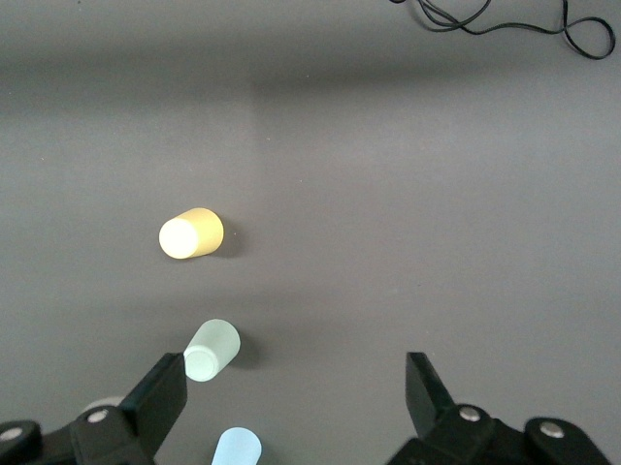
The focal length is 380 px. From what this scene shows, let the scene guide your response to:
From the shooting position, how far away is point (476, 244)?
57.4 centimetres

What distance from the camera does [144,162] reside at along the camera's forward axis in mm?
592

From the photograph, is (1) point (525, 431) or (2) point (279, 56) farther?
(2) point (279, 56)

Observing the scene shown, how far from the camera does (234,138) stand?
577 mm

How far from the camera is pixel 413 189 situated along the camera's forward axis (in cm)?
56.9

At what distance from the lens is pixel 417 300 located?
593 millimetres

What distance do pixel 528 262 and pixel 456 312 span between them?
13.3cm

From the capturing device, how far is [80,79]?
581mm

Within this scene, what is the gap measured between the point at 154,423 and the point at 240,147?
0.498 meters

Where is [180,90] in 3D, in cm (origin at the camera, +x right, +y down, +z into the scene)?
(-20.2, -22.0, 57.2)

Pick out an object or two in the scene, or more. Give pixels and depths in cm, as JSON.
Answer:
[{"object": "yellow cup", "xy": [191, 235], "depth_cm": 51.8}]

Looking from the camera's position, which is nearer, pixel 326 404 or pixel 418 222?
pixel 418 222

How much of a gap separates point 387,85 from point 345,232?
0.742 feet

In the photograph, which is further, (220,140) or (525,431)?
(220,140)

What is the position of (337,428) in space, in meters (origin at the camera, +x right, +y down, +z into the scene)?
(0.041, 0.332, 0.634)

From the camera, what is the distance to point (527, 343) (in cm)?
59.1

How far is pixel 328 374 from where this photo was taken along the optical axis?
0.621 metres

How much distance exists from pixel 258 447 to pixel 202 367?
8.46 inches
